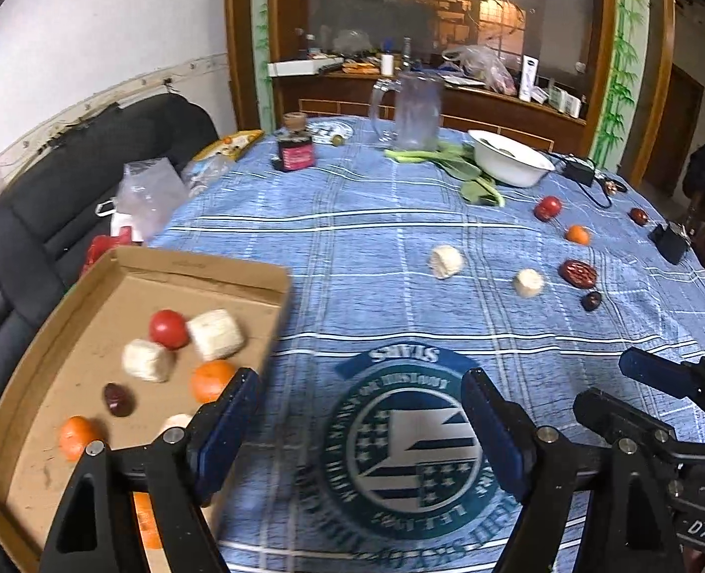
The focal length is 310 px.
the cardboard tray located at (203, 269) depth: 9.3 in
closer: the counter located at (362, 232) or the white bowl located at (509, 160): the counter
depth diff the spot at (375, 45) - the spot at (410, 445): 31.0 in
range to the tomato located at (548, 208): 14.1 in
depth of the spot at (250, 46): 41.6 in
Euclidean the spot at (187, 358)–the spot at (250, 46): 59.4 in
